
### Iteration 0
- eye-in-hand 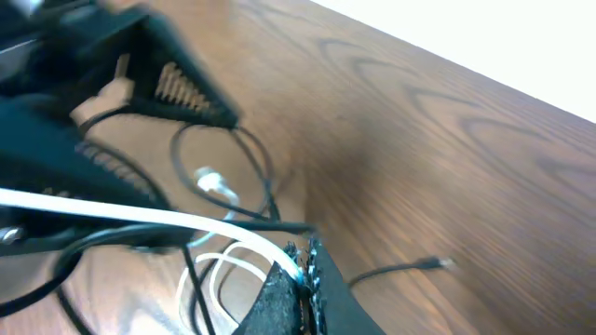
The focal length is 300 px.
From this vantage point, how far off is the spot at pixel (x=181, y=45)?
0.180 m.
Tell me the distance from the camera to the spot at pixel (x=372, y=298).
0.303 m.
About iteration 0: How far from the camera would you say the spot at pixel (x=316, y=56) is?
0.532 m.
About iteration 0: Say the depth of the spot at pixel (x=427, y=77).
0.471 m.

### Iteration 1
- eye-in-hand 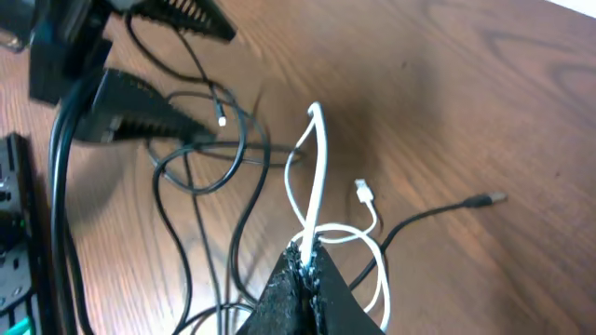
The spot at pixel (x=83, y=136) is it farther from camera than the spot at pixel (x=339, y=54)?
No.

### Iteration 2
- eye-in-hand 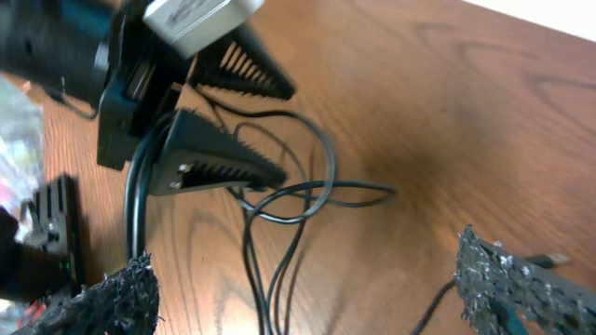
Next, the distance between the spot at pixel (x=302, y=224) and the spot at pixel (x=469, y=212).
0.183 m.
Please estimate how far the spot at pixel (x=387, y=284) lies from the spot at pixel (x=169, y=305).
0.250 m.
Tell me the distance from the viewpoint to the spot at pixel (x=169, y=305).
0.352 m.

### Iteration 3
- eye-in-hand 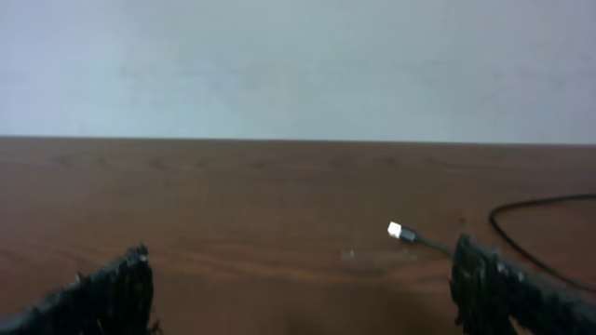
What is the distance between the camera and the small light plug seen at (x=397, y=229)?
0.362 m.
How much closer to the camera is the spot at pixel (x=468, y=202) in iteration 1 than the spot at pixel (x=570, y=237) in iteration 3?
0.049 m.
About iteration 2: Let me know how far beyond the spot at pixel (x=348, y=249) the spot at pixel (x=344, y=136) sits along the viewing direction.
0.088 m.
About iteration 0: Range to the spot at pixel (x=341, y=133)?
0.428 m.
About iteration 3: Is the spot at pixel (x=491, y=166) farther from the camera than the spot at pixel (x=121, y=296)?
Yes.
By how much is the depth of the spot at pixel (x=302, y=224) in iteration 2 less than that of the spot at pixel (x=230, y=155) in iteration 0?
0.068 m.
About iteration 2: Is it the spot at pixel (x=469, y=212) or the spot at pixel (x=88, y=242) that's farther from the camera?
The spot at pixel (x=88, y=242).
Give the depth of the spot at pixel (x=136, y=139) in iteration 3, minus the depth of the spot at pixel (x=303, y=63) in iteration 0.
0.128 m.
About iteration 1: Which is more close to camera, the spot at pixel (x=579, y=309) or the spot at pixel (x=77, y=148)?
The spot at pixel (x=579, y=309).
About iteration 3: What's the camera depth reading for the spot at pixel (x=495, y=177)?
0.467 m.
